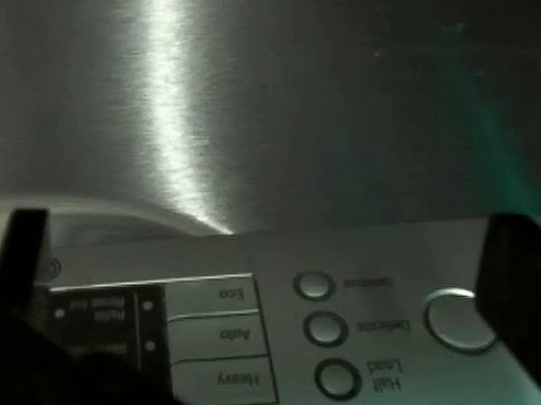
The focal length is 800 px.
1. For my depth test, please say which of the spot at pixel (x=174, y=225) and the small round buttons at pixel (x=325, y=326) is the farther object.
the spot at pixel (x=174, y=225)
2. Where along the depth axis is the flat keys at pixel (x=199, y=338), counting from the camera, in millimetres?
about 248 mm
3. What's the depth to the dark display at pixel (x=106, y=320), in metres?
about 0.251 m
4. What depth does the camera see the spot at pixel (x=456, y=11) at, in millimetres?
about 447 mm
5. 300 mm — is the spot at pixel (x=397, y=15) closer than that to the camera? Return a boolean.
false
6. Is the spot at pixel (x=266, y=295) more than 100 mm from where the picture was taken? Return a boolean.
true
